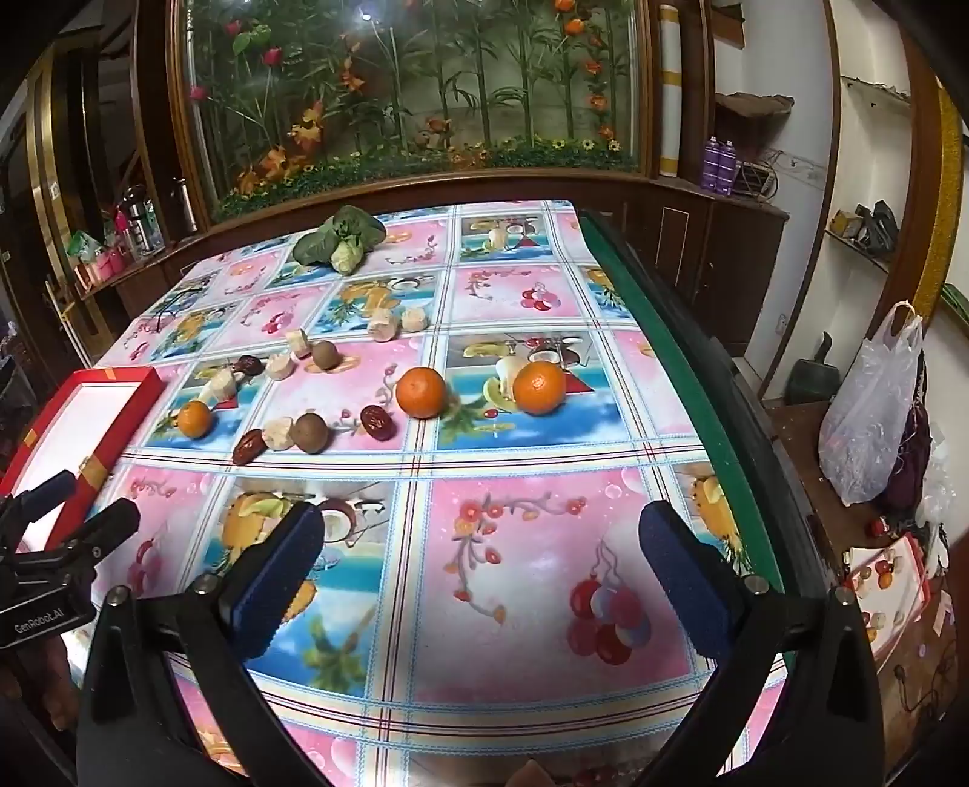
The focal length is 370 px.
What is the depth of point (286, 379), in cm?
29.3
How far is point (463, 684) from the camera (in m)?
0.12
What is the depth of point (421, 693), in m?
0.12
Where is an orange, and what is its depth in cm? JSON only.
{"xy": [539, 384], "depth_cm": 23.1}
